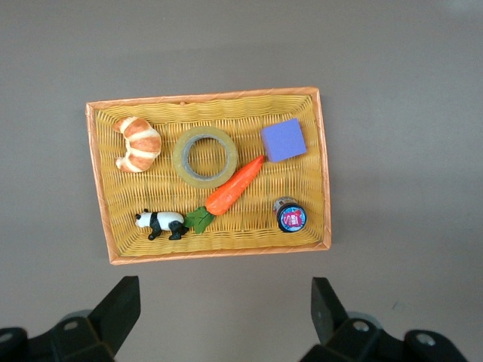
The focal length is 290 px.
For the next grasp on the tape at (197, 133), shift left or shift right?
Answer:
left
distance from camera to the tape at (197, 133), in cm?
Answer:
50.3 centimetres
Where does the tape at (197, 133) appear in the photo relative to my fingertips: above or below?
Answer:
above
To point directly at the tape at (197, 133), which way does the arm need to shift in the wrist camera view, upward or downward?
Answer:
up
